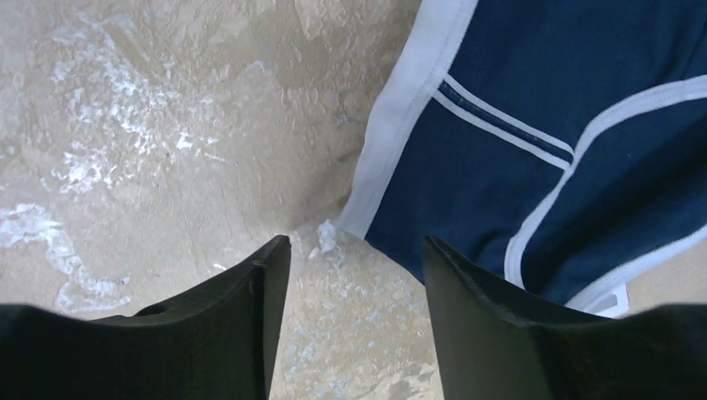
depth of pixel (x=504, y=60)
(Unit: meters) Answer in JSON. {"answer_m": 0.129}
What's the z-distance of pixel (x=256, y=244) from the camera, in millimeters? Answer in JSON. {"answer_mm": 160}
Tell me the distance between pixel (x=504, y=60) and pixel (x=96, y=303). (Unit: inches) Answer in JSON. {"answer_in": 8.0}
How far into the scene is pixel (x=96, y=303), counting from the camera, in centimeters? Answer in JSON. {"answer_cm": 16.5}
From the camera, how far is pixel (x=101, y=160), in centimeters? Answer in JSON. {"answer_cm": 13.9}
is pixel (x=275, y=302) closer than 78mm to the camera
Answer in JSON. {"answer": false}
